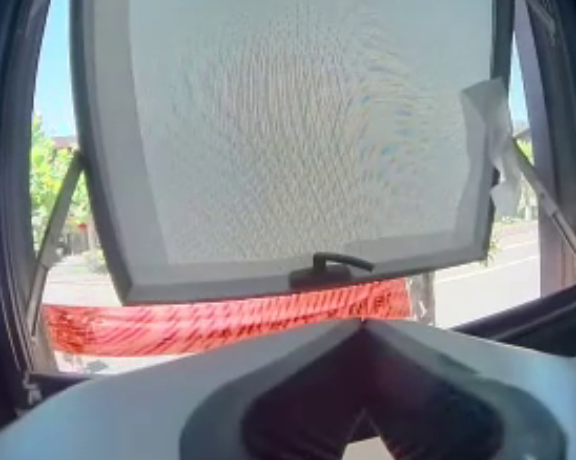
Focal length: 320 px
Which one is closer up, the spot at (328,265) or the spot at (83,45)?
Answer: the spot at (83,45)
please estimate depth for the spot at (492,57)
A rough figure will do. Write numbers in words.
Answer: forty-eight centimetres
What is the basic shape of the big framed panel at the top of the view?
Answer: Rectangular
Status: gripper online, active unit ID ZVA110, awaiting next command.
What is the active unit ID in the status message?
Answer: The active unit ID is ZVA110.
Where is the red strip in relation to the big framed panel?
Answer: The red strip is just below the bottom edge of the framed panel.
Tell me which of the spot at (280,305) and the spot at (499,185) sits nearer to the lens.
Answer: the spot at (499,185)
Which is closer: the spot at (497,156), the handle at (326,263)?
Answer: the spot at (497,156)
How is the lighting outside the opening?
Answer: It is bright daylight outside, with some areas washed out.
